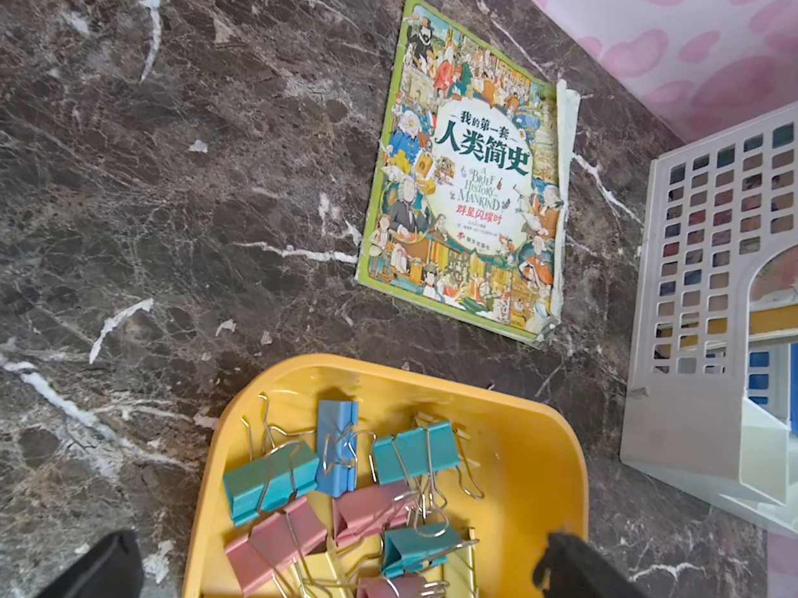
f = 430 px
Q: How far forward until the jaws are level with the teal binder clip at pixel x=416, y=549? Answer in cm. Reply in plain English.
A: Only counting the approach direction, the teal binder clip at pixel x=416, y=549 is forward of the fingertip plane by 11.1 cm.
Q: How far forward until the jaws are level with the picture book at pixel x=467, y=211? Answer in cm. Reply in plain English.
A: Only counting the approach direction, the picture book at pixel x=467, y=211 is forward of the fingertip plane by 27.4 cm.
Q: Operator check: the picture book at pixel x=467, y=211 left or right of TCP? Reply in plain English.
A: From the hand's current position, the picture book at pixel x=467, y=211 is to the right.
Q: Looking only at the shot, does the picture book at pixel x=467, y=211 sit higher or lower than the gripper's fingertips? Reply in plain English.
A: The picture book at pixel x=467, y=211 is higher in the shot.
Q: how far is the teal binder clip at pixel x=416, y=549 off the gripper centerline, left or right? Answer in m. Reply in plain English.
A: I need to move sideways to line up with the teal binder clip at pixel x=416, y=549, and the move is 0.046 m right.
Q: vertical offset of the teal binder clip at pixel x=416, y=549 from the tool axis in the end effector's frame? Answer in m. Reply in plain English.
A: For the arm to point straight at the teal binder clip at pixel x=416, y=549, its up/down shift in the gripper's own frame is 0.151 m down.
